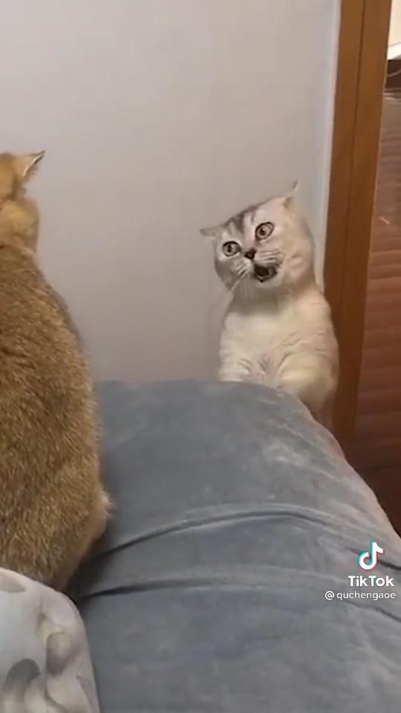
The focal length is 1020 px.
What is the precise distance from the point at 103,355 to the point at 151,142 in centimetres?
38

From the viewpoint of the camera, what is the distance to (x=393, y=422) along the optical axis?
2094 millimetres

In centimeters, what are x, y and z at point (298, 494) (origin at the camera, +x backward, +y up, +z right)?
(-108, -15, 10)

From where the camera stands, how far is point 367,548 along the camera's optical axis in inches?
40.2

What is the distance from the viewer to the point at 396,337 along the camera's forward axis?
92.7 inches

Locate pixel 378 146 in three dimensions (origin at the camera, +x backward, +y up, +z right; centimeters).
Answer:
(-176, 36, 31)

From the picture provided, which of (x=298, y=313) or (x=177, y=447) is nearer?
(x=177, y=447)

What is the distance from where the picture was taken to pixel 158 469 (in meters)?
1.15

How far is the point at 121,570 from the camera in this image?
102 centimetres

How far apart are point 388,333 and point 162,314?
2.49 feet

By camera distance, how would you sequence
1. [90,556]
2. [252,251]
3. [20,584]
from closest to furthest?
[20,584]
[90,556]
[252,251]

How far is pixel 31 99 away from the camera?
5.27 ft

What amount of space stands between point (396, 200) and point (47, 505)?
7.97 ft

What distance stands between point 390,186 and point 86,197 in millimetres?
1770

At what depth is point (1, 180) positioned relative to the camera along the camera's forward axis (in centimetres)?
107

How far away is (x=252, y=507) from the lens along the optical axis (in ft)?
3.50

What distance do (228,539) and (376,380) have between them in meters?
1.24

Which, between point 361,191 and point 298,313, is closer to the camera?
point 298,313

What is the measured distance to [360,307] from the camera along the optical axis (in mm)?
1855

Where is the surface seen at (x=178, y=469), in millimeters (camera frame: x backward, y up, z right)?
(-1144, -127, -25)

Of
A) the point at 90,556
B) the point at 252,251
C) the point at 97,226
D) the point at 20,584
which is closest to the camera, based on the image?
the point at 20,584

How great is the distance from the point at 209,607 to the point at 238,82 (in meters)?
0.99
